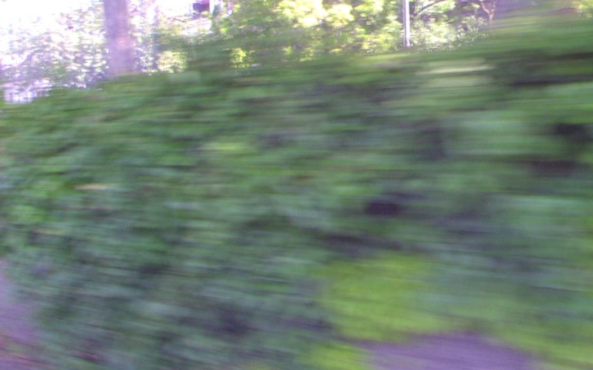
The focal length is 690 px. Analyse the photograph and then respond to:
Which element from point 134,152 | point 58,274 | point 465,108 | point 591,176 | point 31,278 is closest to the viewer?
point 465,108

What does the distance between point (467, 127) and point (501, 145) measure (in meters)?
0.14

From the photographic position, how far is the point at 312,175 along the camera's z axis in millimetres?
3198

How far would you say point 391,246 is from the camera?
3050mm

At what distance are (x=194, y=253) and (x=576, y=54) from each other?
203cm

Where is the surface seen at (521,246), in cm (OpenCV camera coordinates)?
(82, 22, 244)

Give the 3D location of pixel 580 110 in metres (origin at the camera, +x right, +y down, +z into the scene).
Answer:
(1.10, -0.28, 2.55)

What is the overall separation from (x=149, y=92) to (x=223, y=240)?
49.6 inches

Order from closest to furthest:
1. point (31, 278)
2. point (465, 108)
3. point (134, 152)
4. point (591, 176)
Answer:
point (465, 108) → point (591, 176) → point (134, 152) → point (31, 278)

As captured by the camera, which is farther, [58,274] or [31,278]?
[31,278]

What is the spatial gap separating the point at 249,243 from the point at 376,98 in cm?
89

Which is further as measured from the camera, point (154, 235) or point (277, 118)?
point (154, 235)

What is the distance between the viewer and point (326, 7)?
11.9ft

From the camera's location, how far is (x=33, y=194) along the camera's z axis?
418cm

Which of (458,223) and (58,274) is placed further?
(58,274)

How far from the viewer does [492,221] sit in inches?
110

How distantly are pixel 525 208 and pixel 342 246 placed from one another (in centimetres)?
125

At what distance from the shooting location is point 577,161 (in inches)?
104

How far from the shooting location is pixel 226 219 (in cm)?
303

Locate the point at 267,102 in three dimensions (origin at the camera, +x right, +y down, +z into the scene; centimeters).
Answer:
(-13, -38, 336)

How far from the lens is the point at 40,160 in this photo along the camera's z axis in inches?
171

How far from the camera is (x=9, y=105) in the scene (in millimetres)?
5170

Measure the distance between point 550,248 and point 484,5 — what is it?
175cm
